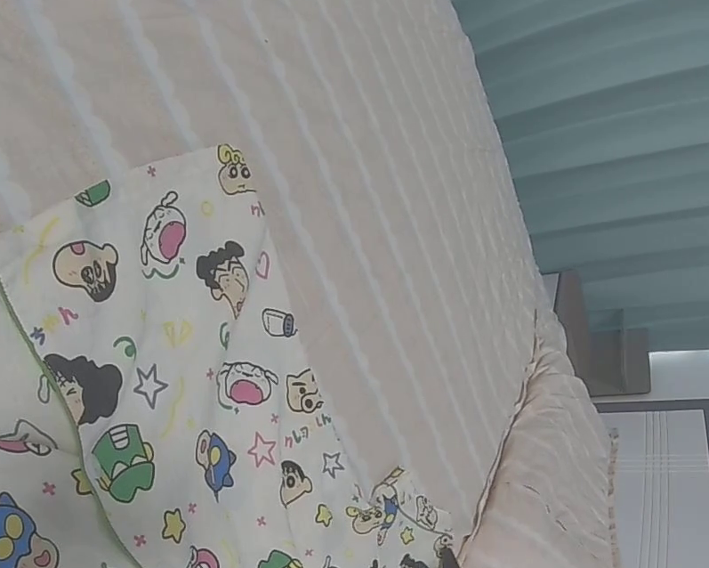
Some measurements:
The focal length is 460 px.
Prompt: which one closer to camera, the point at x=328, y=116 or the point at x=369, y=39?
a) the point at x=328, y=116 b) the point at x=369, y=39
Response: a) the point at x=328, y=116

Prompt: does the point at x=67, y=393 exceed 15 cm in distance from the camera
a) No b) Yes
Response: b) Yes

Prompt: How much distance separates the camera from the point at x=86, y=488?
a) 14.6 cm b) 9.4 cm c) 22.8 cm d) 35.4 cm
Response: c) 22.8 cm

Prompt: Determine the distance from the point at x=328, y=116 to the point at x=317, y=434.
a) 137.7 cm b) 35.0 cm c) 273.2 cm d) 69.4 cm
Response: b) 35.0 cm

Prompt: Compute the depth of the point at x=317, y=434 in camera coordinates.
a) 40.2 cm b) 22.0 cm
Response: a) 40.2 cm

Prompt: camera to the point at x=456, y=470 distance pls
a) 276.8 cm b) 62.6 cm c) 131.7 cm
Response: b) 62.6 cm

